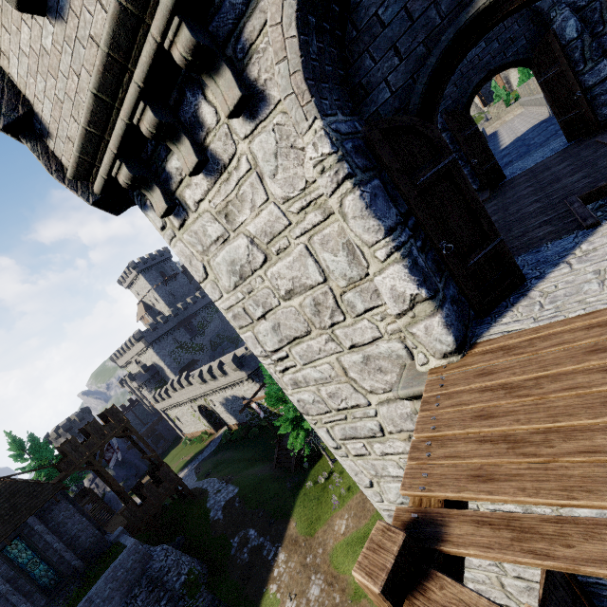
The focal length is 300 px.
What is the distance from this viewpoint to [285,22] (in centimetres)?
269

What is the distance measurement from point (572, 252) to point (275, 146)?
3.83 meters

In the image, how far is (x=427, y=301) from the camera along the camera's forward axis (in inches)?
128

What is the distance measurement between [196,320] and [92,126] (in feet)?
245

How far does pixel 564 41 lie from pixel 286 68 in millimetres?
8478

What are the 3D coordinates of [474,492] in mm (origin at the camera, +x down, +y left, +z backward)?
(1276, -1155, -2047)

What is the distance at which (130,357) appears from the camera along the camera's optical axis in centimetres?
7125

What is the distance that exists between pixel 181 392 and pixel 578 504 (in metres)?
57.5

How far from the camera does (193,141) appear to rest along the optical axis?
12.4ft

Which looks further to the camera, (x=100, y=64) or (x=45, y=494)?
(x=45, y=494)

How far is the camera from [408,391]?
3.50m

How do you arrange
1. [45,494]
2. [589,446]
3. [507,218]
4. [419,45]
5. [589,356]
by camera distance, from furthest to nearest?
1. [45,494]
2. [507,218]
3. [419,45]
4. [589,356]
5. [589,446]

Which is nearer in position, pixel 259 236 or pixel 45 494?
pixel 259 236

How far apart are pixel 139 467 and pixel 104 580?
4681cm

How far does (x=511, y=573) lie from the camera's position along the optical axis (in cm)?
509

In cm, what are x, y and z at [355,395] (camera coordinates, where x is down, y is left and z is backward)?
(145, -81, -476)

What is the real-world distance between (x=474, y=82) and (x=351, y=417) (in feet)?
31.6

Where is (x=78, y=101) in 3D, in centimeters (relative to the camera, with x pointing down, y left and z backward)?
(-251, 281, -378)

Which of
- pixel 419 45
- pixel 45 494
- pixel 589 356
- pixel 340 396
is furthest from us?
pixel 45 494

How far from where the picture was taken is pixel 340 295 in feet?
13.0

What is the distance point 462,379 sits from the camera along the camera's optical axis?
3.04 metres

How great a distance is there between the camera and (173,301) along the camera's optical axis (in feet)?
256

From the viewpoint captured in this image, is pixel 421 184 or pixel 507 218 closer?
pixel 421 184
